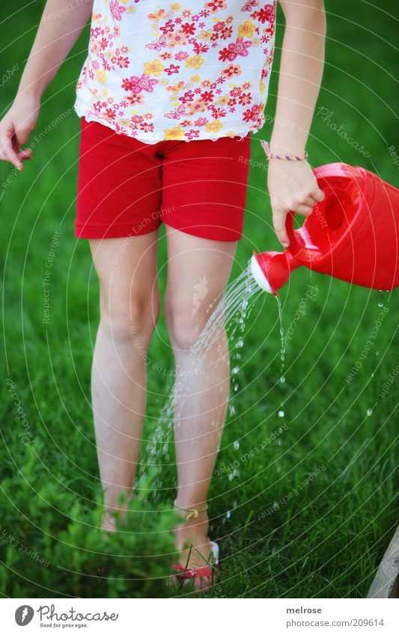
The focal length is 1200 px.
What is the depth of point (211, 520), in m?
2.185
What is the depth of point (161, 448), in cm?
229.1
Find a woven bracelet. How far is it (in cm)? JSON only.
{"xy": [282, 155], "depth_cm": 176.0}
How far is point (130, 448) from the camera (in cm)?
207.8
